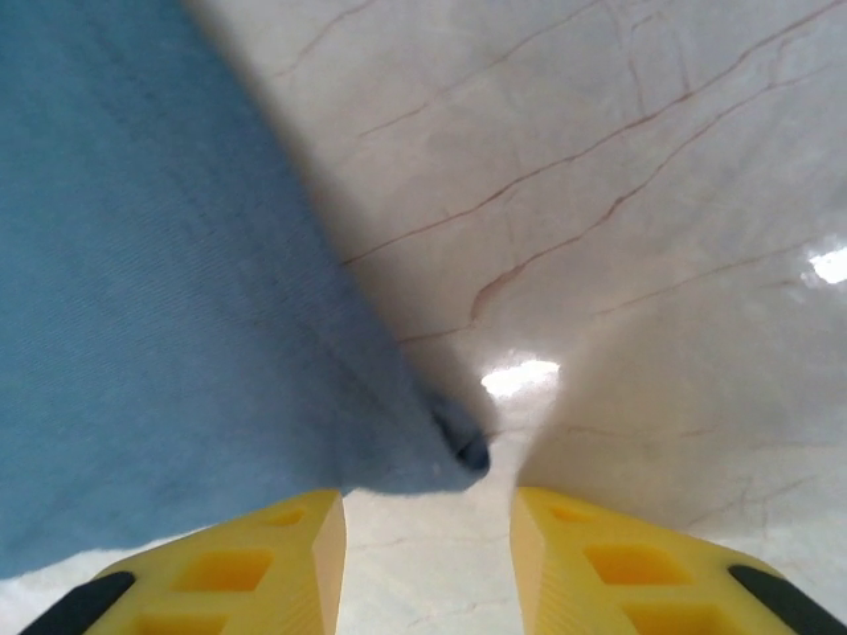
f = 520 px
**How far off are the gripper fingertips from the cloth seen at (201,373)?**
1.9 in

